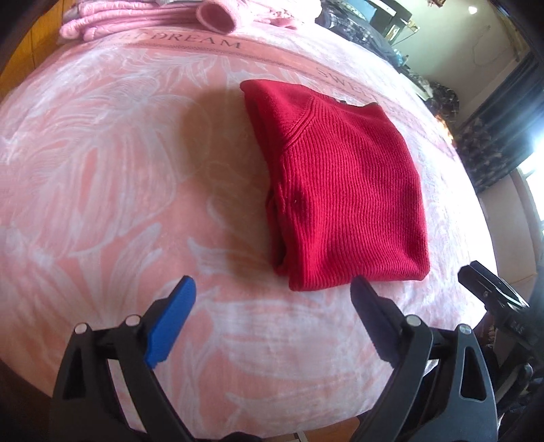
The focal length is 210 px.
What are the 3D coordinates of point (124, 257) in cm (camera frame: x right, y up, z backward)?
(-11.2, -2.5, -12.7)

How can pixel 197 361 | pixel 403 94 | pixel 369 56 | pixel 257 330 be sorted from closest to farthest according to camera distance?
pixel 197 361
pixel 257 330
pixel 403 94
pixel 369 56

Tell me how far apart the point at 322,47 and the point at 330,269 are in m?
0.714

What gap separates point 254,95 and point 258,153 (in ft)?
0.232

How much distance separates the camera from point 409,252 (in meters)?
0.197

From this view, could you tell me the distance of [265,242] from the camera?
172 millimetres

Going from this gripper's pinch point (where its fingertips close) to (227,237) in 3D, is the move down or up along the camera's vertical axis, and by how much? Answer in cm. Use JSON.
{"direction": "up", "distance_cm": 2.4}

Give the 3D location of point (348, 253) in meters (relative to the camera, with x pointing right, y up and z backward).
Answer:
(0.063, -0.025, -0.165)

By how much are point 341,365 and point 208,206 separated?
186 mm

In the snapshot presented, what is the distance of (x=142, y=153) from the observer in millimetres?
160

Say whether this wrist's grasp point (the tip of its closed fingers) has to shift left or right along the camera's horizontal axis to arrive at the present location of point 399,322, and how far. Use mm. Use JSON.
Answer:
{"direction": "right", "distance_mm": 53}

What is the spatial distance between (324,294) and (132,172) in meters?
0.203

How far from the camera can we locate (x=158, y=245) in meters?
0.140

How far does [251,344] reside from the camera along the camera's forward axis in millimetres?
138

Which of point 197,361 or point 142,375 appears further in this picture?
point 197,361

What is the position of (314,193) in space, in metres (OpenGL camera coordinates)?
(0.033, 0.024, -0.165)

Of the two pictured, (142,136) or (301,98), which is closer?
(142,136)

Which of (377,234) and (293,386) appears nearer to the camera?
(293,386)

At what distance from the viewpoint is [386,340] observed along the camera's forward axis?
6.9 centimetres

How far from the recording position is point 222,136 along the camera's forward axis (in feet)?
0.646

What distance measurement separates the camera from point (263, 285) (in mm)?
159

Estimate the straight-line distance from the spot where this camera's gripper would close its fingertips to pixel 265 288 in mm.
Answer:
33

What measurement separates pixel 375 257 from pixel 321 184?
0.083 metres

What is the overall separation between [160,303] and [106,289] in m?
0.079

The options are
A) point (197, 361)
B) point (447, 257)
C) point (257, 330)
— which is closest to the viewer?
point (197, 361)

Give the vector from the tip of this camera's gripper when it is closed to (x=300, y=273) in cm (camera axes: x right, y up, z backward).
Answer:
(2.0, -0.2, -1.8)

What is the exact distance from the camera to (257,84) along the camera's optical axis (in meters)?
0.199
